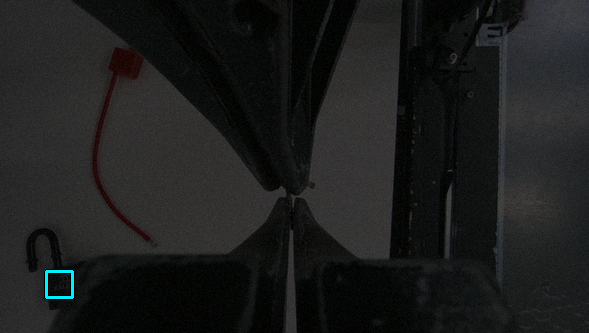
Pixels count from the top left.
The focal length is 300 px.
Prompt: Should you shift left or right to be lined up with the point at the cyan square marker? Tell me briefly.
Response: Hmm, left.

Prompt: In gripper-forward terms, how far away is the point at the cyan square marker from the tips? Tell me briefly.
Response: Around 37 mm to go.

